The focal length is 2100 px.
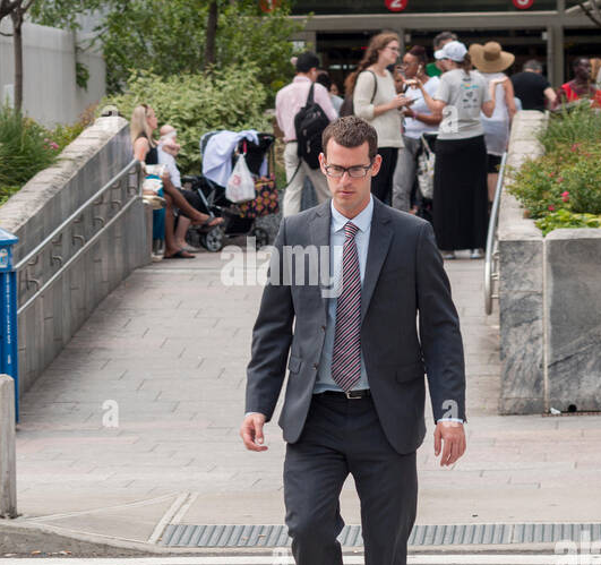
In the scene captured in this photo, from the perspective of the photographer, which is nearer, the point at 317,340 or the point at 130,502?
the point at 317,340

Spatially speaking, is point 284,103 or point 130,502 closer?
point 130,502

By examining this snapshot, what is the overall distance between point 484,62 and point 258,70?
25.3ft

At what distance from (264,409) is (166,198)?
14872 millimetres

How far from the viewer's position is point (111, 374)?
53.4 feet

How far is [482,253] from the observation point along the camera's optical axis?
67.5 ft

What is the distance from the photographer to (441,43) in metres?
20.5

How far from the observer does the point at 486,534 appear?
10573 millimetres

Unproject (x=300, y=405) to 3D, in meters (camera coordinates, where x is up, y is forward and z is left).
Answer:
(-0.42, 7.18, 0.00)

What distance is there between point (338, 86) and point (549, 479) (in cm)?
3280

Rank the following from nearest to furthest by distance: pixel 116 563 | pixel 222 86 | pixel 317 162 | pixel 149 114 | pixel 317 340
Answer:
pixel 317 340, pixel 116 563, pixel 317 162, pixel 149 114, pixel 222 86

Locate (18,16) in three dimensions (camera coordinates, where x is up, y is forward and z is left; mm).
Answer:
(2638, 20856, 2796)

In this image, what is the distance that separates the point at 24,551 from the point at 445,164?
10093 mm

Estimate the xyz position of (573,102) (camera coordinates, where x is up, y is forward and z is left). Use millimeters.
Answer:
(1729, 20247, -2622)

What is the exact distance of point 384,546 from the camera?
23.8 ft

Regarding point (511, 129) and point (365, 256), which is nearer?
point (365, 256)

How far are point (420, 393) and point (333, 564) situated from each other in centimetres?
66

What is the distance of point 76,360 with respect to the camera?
1674 centimetres

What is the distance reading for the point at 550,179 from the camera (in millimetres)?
15933

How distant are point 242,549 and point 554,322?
433 centimetres

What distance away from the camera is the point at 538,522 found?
10.7 meters

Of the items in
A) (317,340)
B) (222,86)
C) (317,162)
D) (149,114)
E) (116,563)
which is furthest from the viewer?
(222,86)

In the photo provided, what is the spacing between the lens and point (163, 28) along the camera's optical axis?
1164 inches
